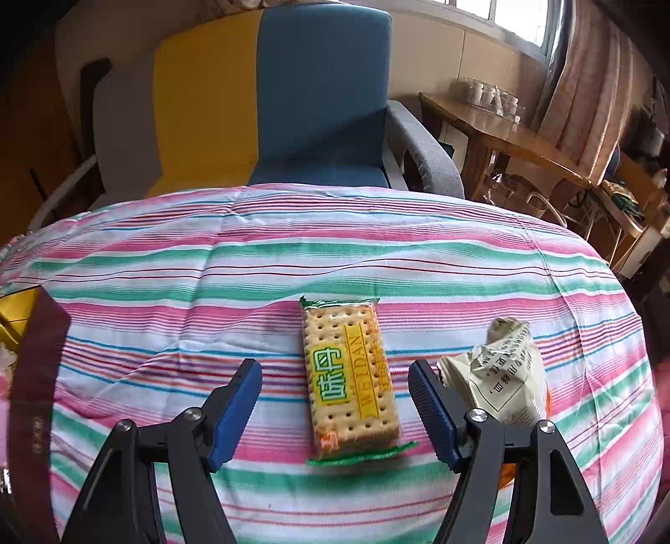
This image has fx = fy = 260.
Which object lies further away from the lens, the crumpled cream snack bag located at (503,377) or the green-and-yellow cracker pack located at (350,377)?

The green-and-yellow cracker pack.

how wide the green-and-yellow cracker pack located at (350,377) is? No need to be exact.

Approximately 46 mm.

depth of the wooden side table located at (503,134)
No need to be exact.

Approximately 476 mm.

